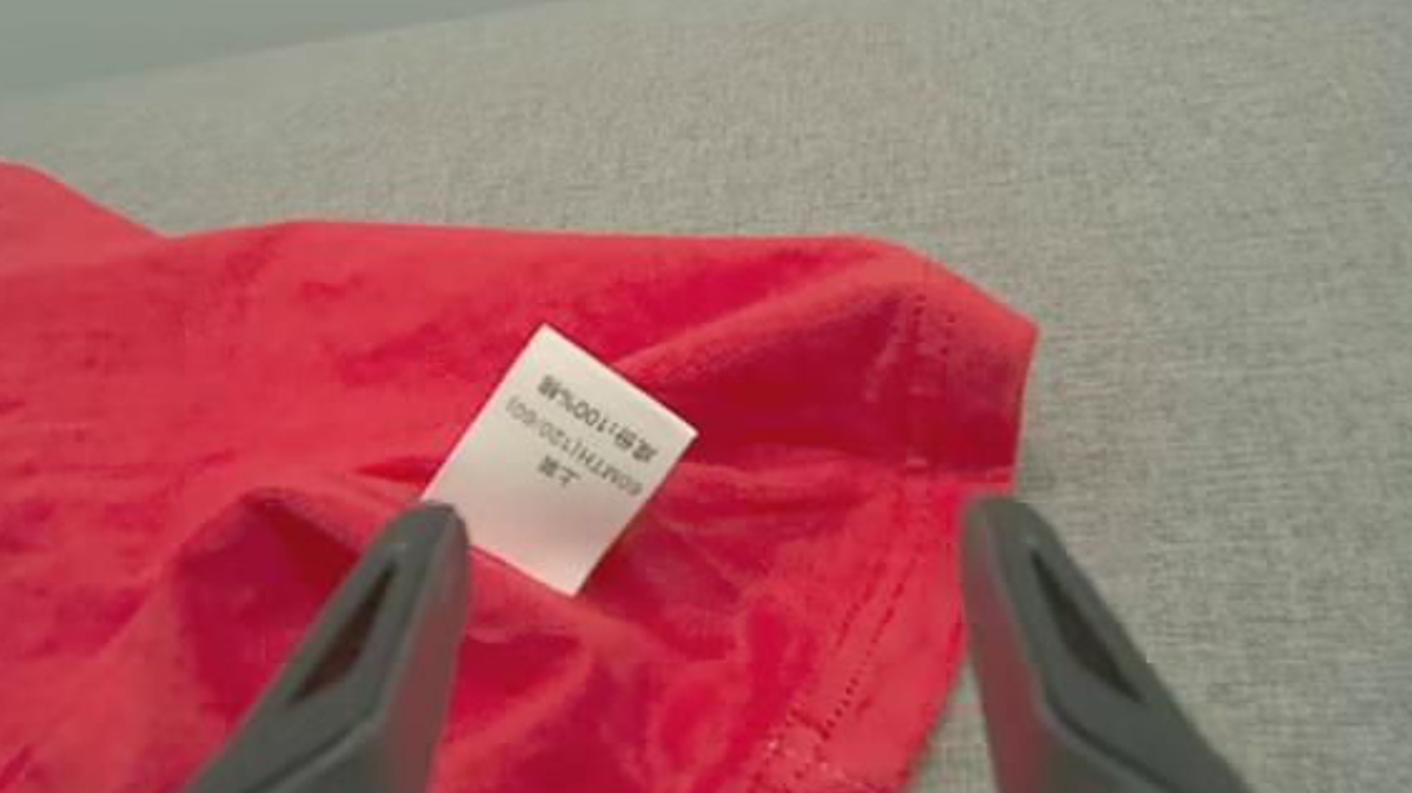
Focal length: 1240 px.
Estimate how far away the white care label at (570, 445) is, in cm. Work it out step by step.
Physical size ≈ 3.0 cm
Endpoints: (493, 555), (619, 378)
Size in the image = sqrt((619 - 493)^2 + (555 - 378)^2) = 217 px
Depth = focal length * physical size / size in the image = 1240 * 3.0 / 217 = 17.1 cm
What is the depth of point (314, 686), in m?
0.088
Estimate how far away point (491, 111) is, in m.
0.336
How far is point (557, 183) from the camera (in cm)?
29.3
